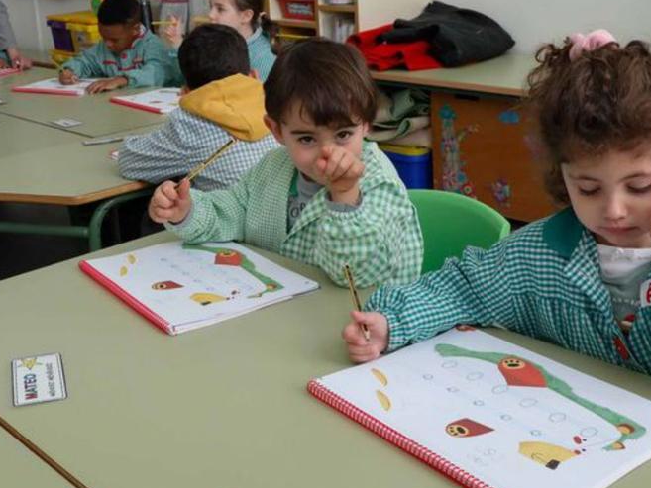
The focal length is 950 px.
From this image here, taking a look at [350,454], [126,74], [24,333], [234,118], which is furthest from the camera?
[126,74]

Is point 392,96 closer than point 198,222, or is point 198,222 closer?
point 198,222

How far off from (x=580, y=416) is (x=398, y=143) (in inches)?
117

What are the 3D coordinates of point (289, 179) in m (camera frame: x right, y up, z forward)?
(-0.07, 0.12, 1.79)

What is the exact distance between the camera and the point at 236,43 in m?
2.58

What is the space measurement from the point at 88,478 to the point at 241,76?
1608 millimetres

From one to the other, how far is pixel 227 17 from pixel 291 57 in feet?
6.60

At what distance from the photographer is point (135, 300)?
1507mm

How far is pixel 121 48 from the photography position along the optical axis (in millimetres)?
3853

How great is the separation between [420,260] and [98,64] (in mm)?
2637

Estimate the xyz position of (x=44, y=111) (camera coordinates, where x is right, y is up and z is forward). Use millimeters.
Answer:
(-982, 463, 3288)

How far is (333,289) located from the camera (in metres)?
1.54

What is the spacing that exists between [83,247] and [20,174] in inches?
35.0

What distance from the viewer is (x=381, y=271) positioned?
5.09 ft

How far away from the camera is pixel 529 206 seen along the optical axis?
3591 mm

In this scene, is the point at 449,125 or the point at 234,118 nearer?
the point at 234,118

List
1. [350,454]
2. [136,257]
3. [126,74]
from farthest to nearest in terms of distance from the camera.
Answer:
1. [126,74]
2. [136,257]
3. [350,454]

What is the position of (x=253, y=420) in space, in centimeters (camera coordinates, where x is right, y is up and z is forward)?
(-9, -21, 114)

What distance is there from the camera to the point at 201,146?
2.42m

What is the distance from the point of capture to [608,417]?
108 cm

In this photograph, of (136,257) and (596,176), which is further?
(136,257)

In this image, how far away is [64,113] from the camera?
3.21 metres

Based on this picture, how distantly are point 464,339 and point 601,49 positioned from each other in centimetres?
43
